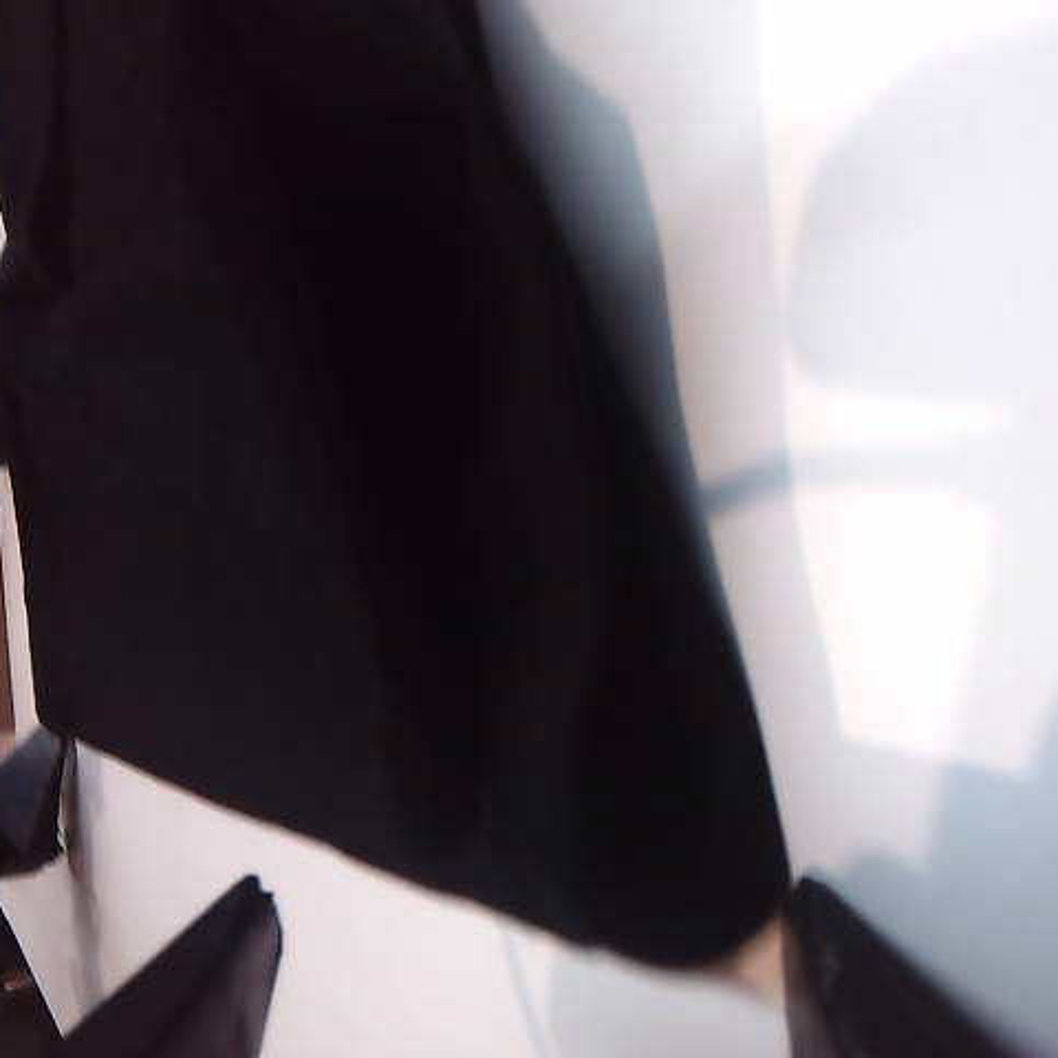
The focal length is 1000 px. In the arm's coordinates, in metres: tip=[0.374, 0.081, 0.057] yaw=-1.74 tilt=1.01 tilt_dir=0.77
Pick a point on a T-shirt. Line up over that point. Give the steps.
T-shirt: at (657, 869)
Going straight down, the gripper lands at: (756, 854)
Error right in the picture ≈ -0.013 m
Error up in the picture ≈ -0.004 m
Picture right, in the arm's axes = (cos(yaw), sin(yaw)) = (cos(-1.74), sin(-1.74)) = (-0.168, -0.986)
Picture up, in the arm's axes = (-sin(yaw), cos(yaw)) = (0.986, -0.168)
Move = error right × picture right + error up × picture up = -0.013 × (-0.168, -0.986) + (-0.004) × (0.986, -0.168) = (-0.002, 0.013) m
New position = tip + move = (0.374, 0.081) + (-0.002, 0.013) = (0.372, 0.094) m
Distance to move = √((-0.002)² + 0.013²) = 0.013 m
Lined up to begin with (within 0.02 m)? 0.013 < 0.02, so yes
